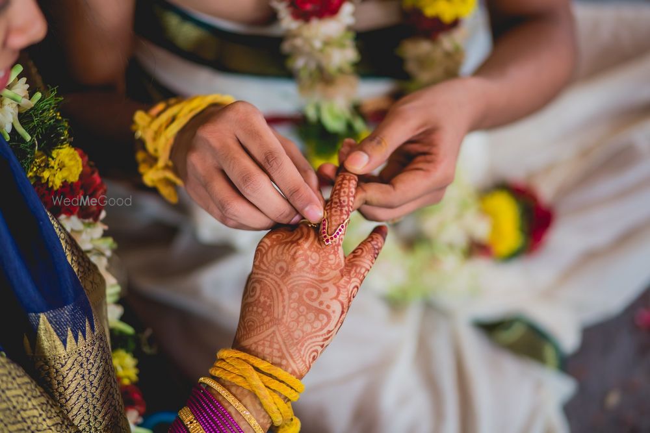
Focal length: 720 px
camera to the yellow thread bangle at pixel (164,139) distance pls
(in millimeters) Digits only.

701

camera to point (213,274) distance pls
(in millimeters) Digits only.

905

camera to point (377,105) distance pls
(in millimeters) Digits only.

931

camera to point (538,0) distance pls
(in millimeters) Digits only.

933

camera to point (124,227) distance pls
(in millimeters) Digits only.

966

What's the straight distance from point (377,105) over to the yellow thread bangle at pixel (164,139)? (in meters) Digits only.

0.329

